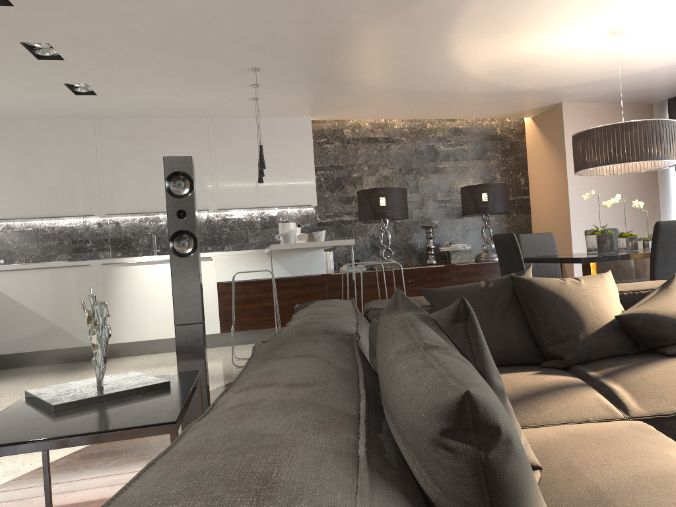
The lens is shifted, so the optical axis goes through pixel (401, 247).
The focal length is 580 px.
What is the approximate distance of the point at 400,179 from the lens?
7324mm

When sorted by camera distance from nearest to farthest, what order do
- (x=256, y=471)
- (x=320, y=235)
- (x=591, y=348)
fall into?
(x=256, y=471) → (x=591, y=348) → (x=320, y=235)

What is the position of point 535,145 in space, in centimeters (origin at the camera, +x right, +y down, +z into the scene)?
(174, -132, 753)

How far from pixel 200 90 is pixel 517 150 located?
4.13 metres

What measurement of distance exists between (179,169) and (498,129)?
6172 millimetres

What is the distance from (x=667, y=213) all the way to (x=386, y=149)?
3630 millimetres

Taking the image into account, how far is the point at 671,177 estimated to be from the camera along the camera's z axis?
7.35m

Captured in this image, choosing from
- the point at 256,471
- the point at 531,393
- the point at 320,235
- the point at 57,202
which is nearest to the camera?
the point at 256,471

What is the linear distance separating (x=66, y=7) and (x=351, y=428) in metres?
3.79

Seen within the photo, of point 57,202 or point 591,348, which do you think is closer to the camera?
point 591,348

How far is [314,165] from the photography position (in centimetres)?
706

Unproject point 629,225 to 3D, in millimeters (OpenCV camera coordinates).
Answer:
(2788, -273, 7113)

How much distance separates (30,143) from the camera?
598 cm

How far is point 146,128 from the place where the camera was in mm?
6262

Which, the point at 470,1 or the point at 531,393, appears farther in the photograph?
the point at 470,1

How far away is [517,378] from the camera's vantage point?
1.92m

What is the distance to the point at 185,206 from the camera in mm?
2006

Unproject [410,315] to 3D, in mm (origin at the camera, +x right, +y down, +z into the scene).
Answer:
(16, 123, 1059)

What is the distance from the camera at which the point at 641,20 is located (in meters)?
4.38

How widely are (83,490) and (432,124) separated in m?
5.94

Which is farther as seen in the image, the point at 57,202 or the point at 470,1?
the point at 57,202

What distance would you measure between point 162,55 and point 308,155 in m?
2.41

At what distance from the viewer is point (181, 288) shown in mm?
1997
